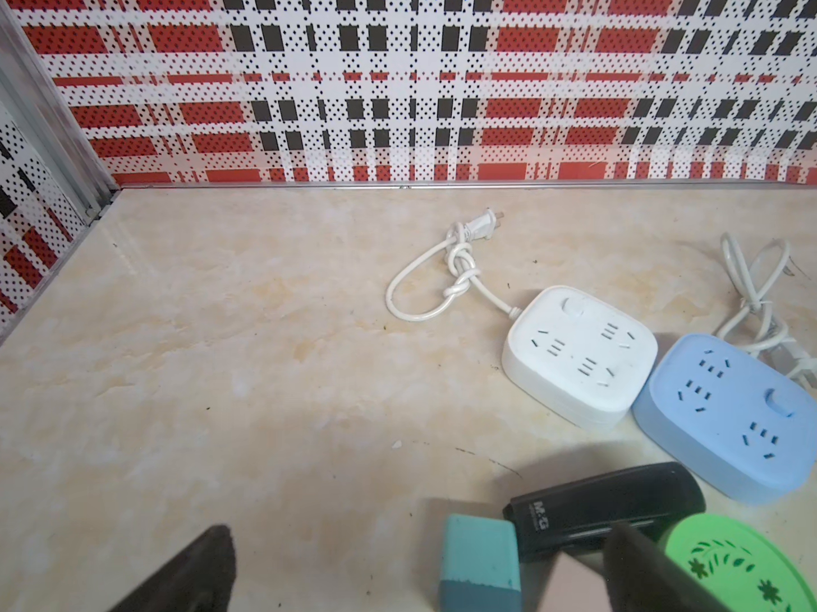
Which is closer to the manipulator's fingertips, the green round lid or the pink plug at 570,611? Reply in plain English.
The hand is nearer to either the green round lid or the pink plug at 570,611, and that one is the pink plug.
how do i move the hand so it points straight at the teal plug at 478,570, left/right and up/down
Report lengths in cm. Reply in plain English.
Pointing the fingers straight at the teal plug at 478,570 calls for a shift of 3.2 cm to the right and 10.4 cm down.
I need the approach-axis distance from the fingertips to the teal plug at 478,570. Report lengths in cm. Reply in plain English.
The forward distance from the fingertips along the gripper's axis to the teal plug at 478,570 is 6.2 cm.
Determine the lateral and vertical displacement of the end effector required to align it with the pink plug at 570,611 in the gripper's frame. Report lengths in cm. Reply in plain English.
The in-plane displacement from the gripper axis to the pink plug at 570,611 amounts to 7.7 cm to the right and 11.2 cm down.
